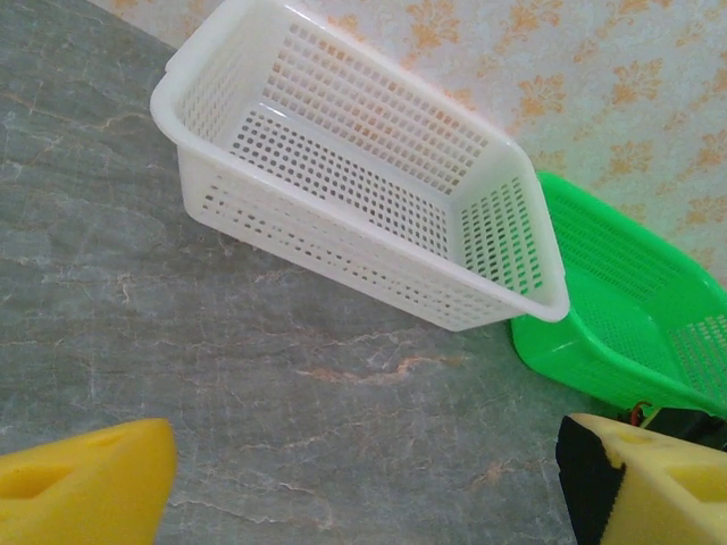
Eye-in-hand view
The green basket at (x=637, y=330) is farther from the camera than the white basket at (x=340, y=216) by 0.337 m.
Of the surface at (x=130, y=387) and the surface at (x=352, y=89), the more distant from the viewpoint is the surface at (x=352, y=89).
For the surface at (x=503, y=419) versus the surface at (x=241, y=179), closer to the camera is the surface at (x=241, y=179).
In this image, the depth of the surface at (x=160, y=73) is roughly 0.443 m.
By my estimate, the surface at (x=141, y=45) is 0.451 m from the camera.
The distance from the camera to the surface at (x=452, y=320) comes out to 0.406 m.
